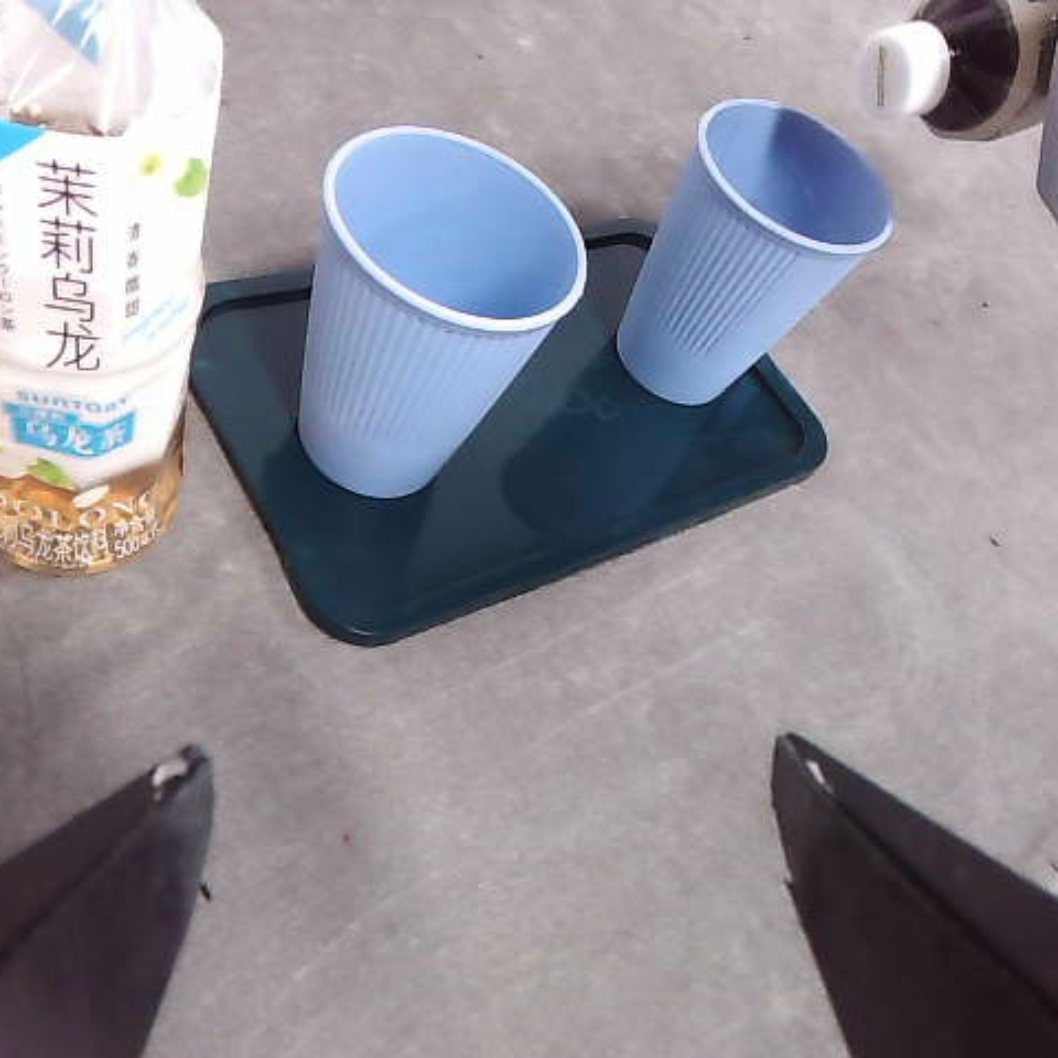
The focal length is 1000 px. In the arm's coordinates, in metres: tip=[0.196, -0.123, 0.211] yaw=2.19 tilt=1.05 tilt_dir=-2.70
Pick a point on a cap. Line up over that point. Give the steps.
Cap: pixel (920, 67)
Going straight down, the gripper lands: below the image
Offset right in the image ≈ 0.150 m
Offset up in the image ≈ 0.271 m
Image right, in the arm's axes = (cos(yaw), sin(yaw)) = (cos(2.19), sin(2.19)) = (-0.580, 0.814)
Image up, in the arm's axes = (-sin(yaw), cos(yaw)) = (-0.814, -0.580)
Move = offset right × image right + offset up × image up = 0.150 × (-0.580, 0.814) + 0.271 × (-0.814, -0.580) = (-0.308, -0.035) m
Target = tip + move = (0.196, -0.123) + (-0.308, -0.035) = (-0.112, -0.158) m
Distance to move = √((-0.308)² + (-0.035)²) = 0.310 m
Already lined up (within 0.02 m)? 0.310 ≥ 0.02, so no
